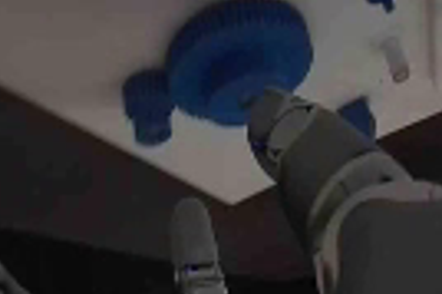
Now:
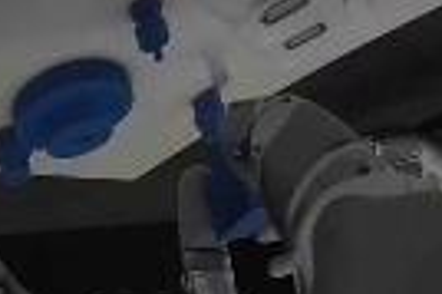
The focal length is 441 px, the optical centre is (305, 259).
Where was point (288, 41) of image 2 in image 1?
out of view
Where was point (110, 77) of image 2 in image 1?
[298, 31]
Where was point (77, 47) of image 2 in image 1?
out of view
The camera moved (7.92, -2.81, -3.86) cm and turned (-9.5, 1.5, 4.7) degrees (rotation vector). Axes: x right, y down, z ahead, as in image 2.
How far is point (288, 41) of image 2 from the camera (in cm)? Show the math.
Same point in image 1: out of view, so can't triangulate
Depth by eye ≈ 23.9 cm
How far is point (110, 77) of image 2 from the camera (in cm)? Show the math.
Same point in image 1: (298, 31)
Lens distortion: too large to triangulate
Depth by eye ≈ 19.0 cm
